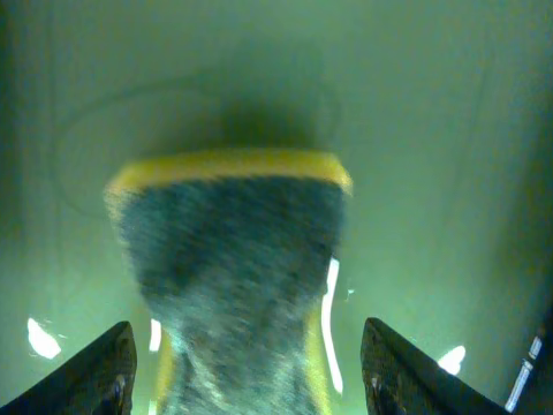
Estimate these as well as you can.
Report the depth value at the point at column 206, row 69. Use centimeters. 9.7 centimeters
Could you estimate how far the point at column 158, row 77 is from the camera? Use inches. 3.8 inches
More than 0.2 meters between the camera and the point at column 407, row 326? no
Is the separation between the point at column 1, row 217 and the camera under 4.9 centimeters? no
